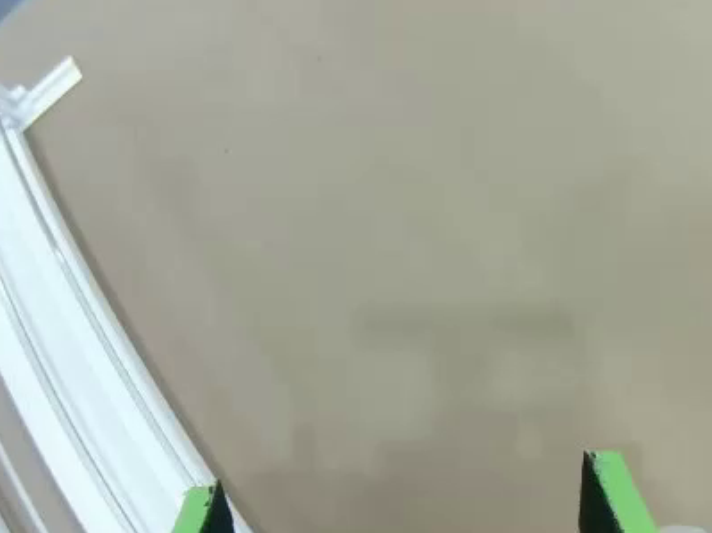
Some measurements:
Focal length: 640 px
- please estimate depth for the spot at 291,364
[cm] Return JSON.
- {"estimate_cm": 25}
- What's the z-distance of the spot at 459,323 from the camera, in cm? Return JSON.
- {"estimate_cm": 24}
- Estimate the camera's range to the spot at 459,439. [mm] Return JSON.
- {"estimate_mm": 235}
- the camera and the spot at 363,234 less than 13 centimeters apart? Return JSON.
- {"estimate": false}
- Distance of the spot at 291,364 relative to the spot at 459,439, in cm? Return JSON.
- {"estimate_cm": 7}
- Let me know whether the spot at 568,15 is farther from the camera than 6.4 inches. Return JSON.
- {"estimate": true}
